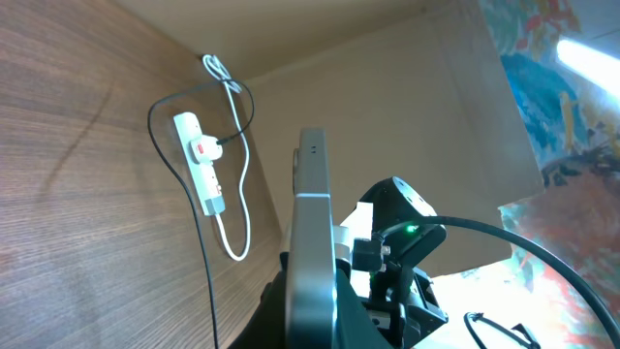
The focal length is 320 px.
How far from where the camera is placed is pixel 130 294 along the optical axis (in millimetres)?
379

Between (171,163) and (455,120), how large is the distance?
766mm

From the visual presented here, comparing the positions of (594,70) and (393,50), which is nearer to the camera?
(393,50)

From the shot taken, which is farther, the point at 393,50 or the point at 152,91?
the point at 393,50

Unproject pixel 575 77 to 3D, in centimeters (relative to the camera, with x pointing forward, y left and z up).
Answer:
(211.8, -180.7, 66.9)

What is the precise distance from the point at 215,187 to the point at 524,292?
255.2 cm

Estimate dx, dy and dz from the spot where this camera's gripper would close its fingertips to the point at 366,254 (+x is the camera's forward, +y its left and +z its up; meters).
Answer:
(0.088, -0.034, -0.013)

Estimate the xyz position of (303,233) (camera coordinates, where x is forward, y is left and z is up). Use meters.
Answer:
(0.077, 0.002, -0.014)

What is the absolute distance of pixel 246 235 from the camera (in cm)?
74.2

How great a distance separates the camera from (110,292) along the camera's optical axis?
0.355m

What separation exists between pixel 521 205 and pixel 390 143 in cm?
183.9

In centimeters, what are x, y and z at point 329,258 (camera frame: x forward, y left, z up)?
(7.1, -0.4, -1.9)

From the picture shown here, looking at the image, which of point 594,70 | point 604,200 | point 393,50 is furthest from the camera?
point 604,200

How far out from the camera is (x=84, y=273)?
333 mm

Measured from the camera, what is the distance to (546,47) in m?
2.151

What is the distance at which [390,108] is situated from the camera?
3.079ft

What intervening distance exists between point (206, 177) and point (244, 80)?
514 mm

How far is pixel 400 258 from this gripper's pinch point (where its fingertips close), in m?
0.202

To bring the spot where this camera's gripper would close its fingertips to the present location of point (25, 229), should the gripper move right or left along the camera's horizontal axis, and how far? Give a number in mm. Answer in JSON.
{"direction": "left", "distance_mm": 266}

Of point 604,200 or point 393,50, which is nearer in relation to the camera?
point 393,50

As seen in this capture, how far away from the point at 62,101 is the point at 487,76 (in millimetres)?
969

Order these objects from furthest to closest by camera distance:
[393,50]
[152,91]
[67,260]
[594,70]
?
[594,70] → [393,50] → [152,91] → [67,260]

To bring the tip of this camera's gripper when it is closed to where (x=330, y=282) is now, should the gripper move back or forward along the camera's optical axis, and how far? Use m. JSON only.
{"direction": "back", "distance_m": 0.029}

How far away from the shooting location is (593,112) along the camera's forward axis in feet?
6.902

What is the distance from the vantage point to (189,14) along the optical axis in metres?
0.633

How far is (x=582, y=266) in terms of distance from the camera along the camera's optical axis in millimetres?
2154

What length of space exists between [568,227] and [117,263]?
271.5 cm
